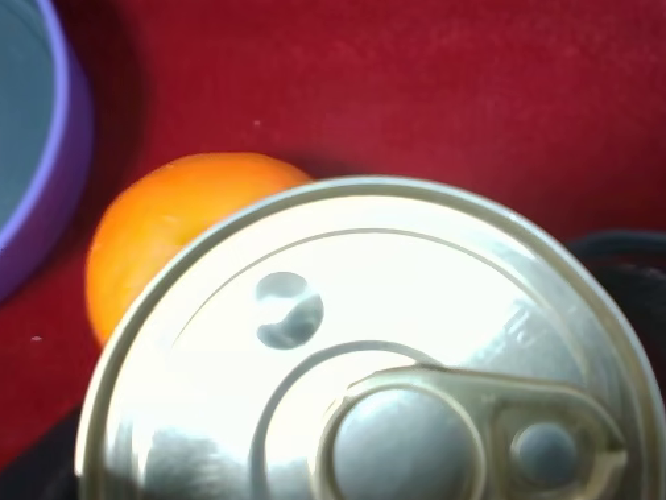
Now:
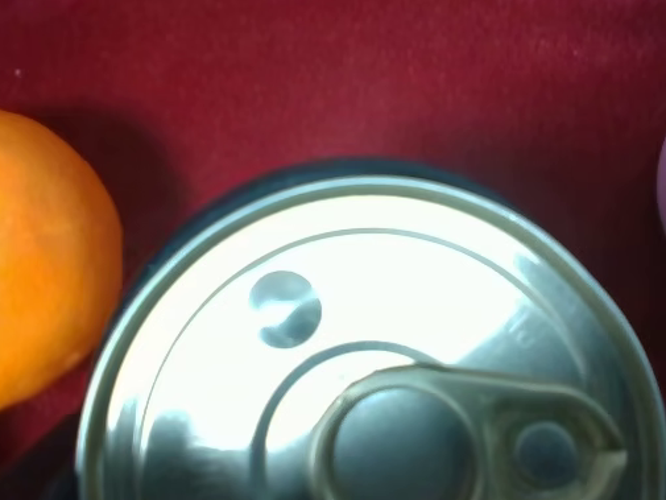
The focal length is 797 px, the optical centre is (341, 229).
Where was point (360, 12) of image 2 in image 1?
[551, 94]
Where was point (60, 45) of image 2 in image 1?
[294, 102]
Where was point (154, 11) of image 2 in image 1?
[375, 80]
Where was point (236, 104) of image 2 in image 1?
[440, 164]
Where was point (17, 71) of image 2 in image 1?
[257, 122]
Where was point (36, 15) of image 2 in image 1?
[276, 76]
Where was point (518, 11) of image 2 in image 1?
out of view
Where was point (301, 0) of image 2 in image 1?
[500, 80]
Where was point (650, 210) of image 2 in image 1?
out of view
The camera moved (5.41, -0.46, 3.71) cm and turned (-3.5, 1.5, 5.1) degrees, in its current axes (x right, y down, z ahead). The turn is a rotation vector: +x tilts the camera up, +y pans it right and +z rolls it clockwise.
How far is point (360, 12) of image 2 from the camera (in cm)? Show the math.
Match in image 1: (551, 94)
Lens distortion: small
With the camera's turn undone = (551, 94) rotated by (3.5, -1.5, -5.1) degrees = (516, 27)
Parallax in x = 516 - 360 = 156 px
Pixels from centre = 516 - 341 = 175 px
Depth = (focal length * move right - pixels from centre * move ahead) / parallax = (797 * 5.41 - 175 * 3.71) / 156 = (4311.77 - 649.25) / 156 = 3662.52 / 156 = 23.5 cm
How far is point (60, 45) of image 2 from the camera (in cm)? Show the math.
Match in image 1: (294, 102)
Lens distortion: small
With the camera's turn undone = (294, 102) rotated by (3.5, -1.5, -5.1) degrees = (259, 57)
Parallax in x = 259 - 60 = 199 px
Pixels from centre = 259 - 341 = -82 px
Depth = (focal length * move right - pixels from centre * move ahead) / parallax = (797 * 5.41 - (-82) * 3.71) / 199 = (4311.77 - (-304.22)) / 199 = 4615.99 / 199 = 23.2 cm
